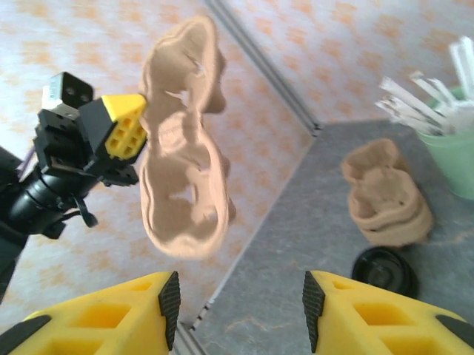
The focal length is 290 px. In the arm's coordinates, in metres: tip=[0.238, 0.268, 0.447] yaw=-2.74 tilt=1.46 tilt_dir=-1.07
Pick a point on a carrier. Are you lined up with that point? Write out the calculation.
Carrier: pixel (185, 141)
Spot straight below the gripper: below the picture
Gap right in the picture ~ -0.057 m
Gap up in the picture ~ 0.159 m
Picture right, in the arm's axes = (cos(yaw), sin(yaw)) = (cos(-2.74), sin(-2.74)) = (-0.920, -0.391)
Picture up, in the arm's axes = (-sin(yaw), cos(yaw)) = (0.391, -0.920)
Move = gap right * picture right + gap up * picture up = -0.057 * (-0.920, -0.391) + 0.159 * (0.391, -0.920) = (0.115, -0.124) m
Target = tip + move = (0.238, 0.268) + (0.115, -0.124) = (0.353, 0.144) m
Length of the move = sqrt(0.115**2 + (-0.124)**2) = 0.169 m
Lined up (within 0.02 m)? 0.169 >= 0.02, so no
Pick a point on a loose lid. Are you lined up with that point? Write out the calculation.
Loose lid: pixel (384, 271)
Spot straight below the gripper: below the picture
Gap right in the picture ~ -0.023 m
Gap up in the picture ~ 0.230 m
Picture right, in the arm's axes = (cos(yaw), sin(yaw)) = (cos(-2.74), sin(-2.74)) = (-0.920, -0.391)
Picture up, in the arm's axes = (-sin(yaw), cos(yaw)) = (0.391, -0.920)
Move = gap right * picture right + gap up * picture up = -0.023 * (-0.920, -0.391) + 0.230 * (0.391, -0.920) = (0.111, -0.203) m
Target = tip + move = (0.238, 0.268) + (0.111, -0.203) = (0.349, 0.065) m
Length of the move = sqrt(0.111**2 + (-0.203)**2) = 0.231 m
Lined up (within 0.02 m)? 0.231 >= 0.02, so no
